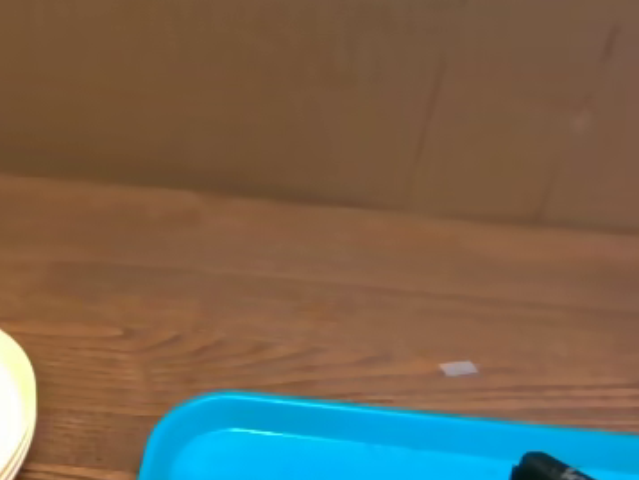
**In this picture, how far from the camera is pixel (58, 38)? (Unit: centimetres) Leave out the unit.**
53

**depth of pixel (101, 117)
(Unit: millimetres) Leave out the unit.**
568

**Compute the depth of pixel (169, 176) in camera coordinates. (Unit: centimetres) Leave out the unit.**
60

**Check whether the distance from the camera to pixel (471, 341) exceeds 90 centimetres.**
No.

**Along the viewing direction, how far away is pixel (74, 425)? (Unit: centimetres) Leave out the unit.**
30

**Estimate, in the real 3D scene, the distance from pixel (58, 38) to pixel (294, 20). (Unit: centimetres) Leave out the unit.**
22

